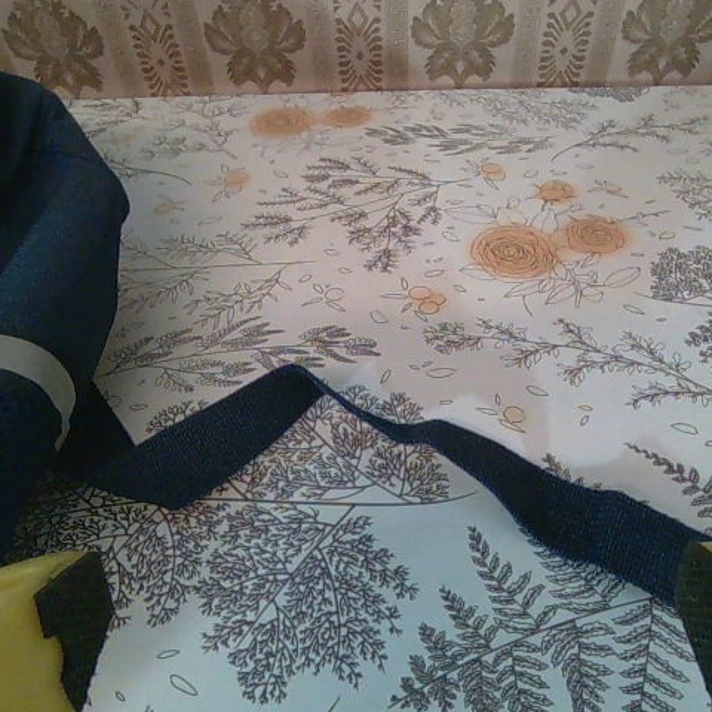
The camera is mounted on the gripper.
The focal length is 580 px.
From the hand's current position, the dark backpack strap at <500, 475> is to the right.
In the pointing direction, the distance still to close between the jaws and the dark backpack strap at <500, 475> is 8.1 centimetres.
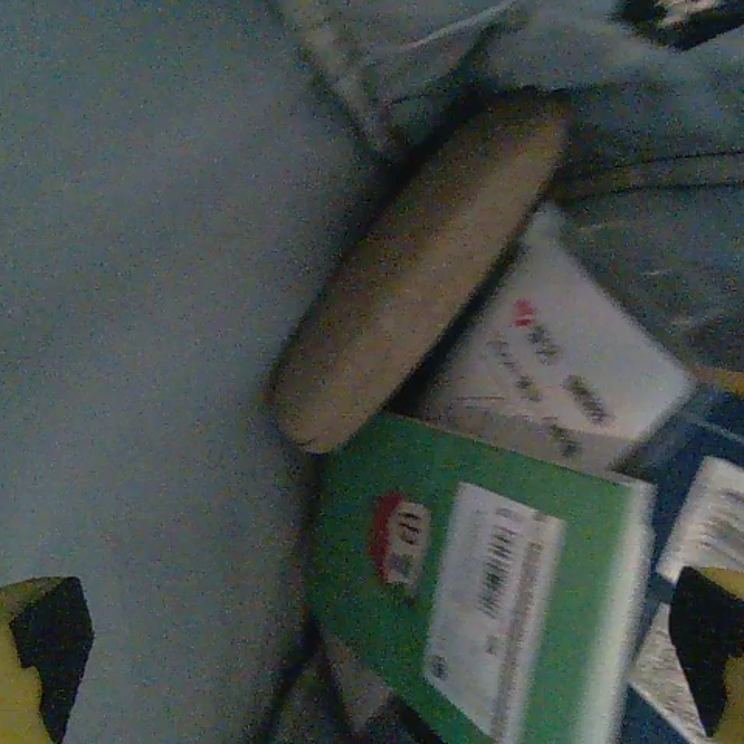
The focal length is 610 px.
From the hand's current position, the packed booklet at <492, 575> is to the right.
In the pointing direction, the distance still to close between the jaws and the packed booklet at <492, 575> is 5.2 centimetres.
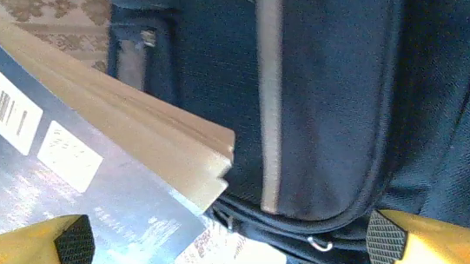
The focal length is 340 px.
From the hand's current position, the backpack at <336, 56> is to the right.
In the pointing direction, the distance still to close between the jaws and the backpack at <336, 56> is 8.3 centimetres.
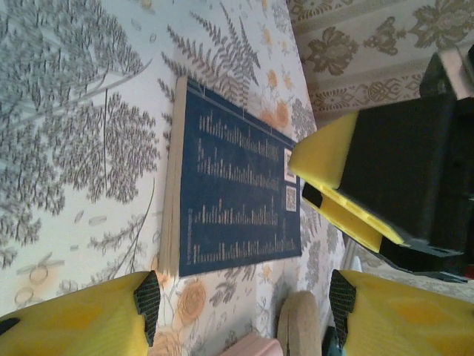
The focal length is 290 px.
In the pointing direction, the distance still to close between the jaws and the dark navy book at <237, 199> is 12.5 centimetres.
